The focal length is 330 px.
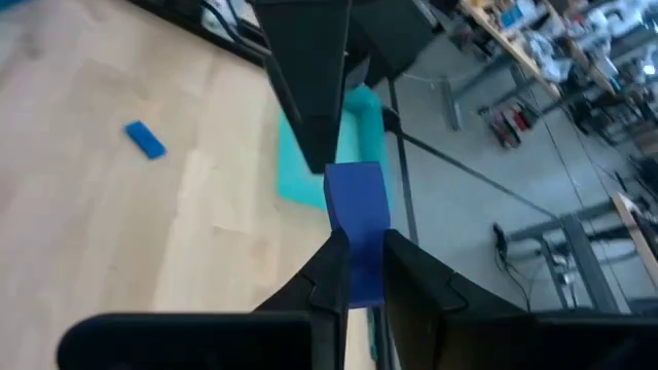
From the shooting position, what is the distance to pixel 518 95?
343.2 cm

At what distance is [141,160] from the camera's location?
0.392 metres

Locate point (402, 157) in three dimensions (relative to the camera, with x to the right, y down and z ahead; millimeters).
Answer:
(492, -200, 2319)

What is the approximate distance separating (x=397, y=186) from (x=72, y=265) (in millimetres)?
1947

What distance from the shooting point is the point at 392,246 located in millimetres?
91

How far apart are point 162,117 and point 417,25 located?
175.3 centimetres

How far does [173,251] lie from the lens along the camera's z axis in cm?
37.1

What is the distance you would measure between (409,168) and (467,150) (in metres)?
0.976

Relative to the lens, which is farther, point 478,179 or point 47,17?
point 478,179

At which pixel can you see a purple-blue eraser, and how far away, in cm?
[357,210], 10.7 cm

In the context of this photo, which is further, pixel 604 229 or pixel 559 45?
pixel 559 45

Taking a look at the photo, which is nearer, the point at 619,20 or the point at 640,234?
the point at 640,234

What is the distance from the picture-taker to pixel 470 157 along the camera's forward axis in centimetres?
296.8

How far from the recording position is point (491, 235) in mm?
2602

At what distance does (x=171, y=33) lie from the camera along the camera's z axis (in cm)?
49.8

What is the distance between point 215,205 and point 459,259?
6.899 ft

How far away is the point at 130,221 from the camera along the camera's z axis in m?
0.358

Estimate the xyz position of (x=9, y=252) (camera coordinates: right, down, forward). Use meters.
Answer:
(-0.283, 0.058, 0.290)
